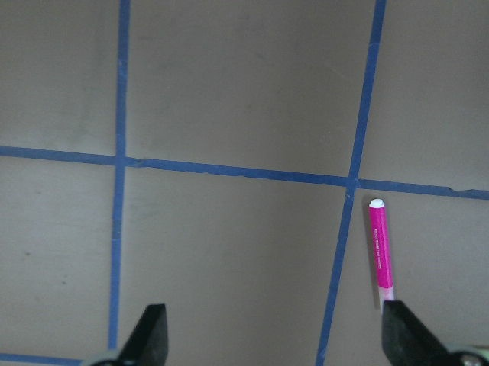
Distance from the claw tips to the pink pen is estimated at 242 mm.
